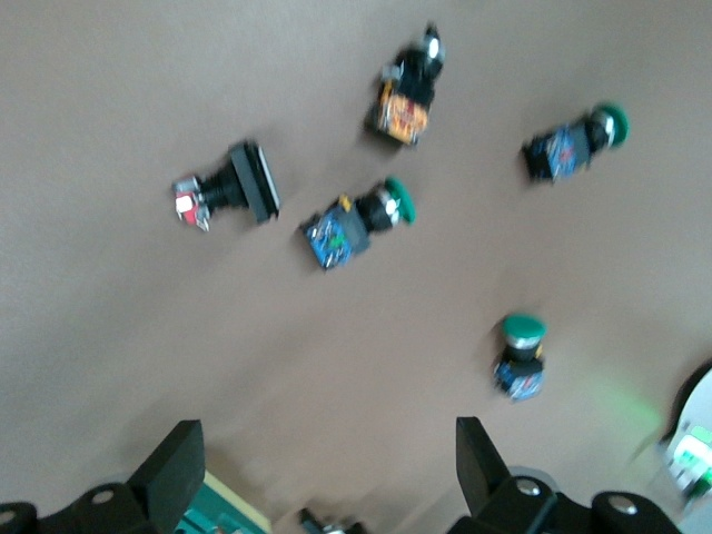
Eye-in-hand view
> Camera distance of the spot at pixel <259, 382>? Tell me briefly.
Approximately 34.1 cm.
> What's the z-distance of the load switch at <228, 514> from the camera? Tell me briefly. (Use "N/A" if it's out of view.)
Looks like 33.6 cm.
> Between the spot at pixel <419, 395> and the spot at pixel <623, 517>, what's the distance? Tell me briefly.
About 31.7 cm.
